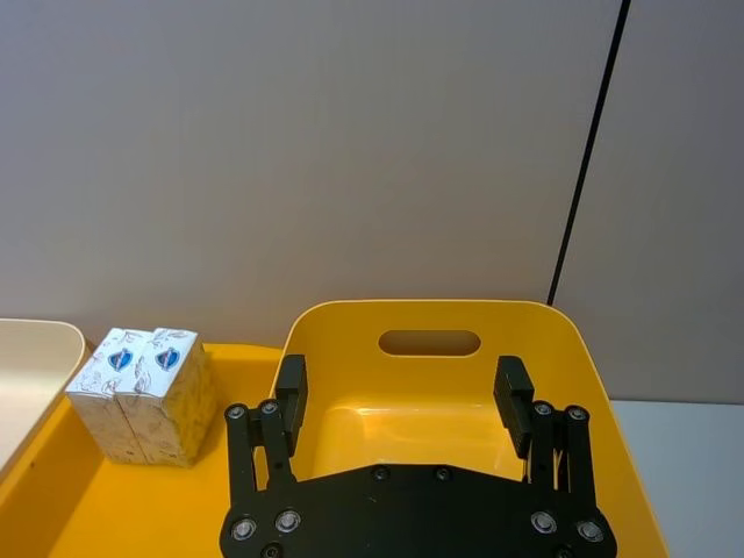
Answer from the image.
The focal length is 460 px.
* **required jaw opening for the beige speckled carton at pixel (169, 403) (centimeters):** 7.3
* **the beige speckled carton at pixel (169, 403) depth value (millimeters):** 315
